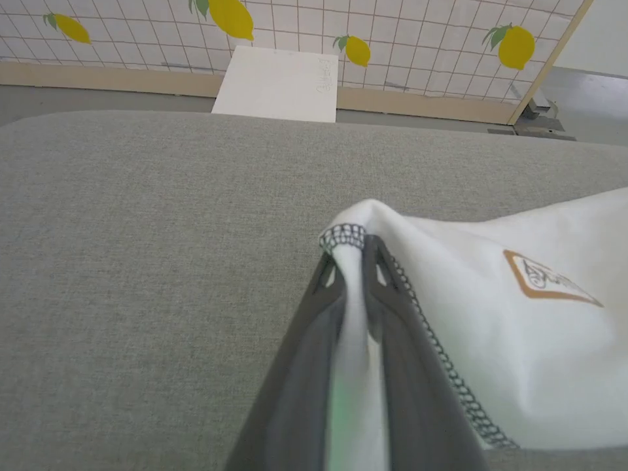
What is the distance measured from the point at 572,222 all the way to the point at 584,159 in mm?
101

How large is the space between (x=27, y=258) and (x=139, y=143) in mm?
104

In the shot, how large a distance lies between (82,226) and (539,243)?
0.28 meters

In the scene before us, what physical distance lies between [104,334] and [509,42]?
0.82 m

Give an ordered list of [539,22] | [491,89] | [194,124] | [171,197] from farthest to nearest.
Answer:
1. [491,89]
2. [539,22]
3. [194,124]
4. [171,197]

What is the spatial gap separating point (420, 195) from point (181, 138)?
18.4 cm

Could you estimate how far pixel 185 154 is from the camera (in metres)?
0.24

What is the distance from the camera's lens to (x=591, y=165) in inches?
9.37

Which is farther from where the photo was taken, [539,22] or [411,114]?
[411,114]

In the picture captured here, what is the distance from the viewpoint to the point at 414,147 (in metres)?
0.24

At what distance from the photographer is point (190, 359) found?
0.17 meters

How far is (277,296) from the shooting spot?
180 mm

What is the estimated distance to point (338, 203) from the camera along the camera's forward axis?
0.21 meters

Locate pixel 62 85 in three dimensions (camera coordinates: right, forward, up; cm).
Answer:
(-63.0, 82.9, 37.8)

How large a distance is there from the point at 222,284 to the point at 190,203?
0.07m

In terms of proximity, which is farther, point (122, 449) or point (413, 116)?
point (413, 116)

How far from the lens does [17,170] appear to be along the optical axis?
0.24 metres

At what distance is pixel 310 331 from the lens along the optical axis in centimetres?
7.2

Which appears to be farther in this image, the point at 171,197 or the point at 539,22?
the point at 539,22

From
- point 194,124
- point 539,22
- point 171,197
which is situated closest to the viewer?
point 171,197

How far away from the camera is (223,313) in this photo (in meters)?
0.18

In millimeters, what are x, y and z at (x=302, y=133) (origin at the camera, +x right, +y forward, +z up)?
(-8, 255, 82)

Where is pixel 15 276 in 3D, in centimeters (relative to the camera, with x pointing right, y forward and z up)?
(-16.9, 19.2, -2.3)
